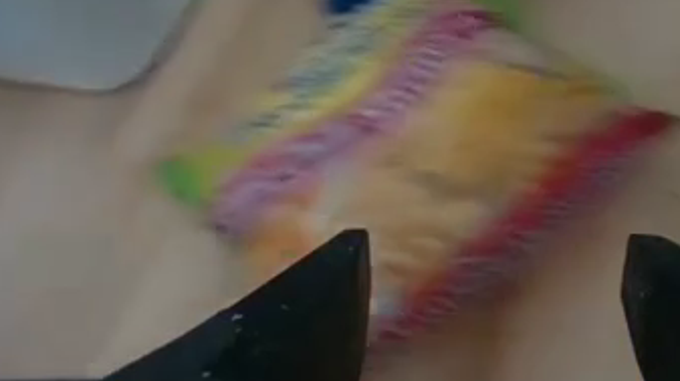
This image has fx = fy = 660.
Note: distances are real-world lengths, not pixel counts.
(1) Give me the direct distance from point 186,244 to point 144,41. A rough figure will do.
Solution: 4 inches
(2) Would you say point 188,134 lies more than 5 inches from where the camera is?
Solution: yes
(3) Tell me the distance from the viewpoint to point 144,41. A rough figure will do.
Solution: 12 inches
(4) Tell me whether point 259,325 is closer to the camera than point 186,244.
Solution: yes
(5) Determine the distance from point 188,134 to point 172,63. A rough figure will do.
Solution: 2 inches
(6) Is distance camera to point 452,373 smaller than 3 inches?
Solution: no
(7) Please report the distance between the lens and point 517,210. A rough figure will do.
Solution: 7 inches
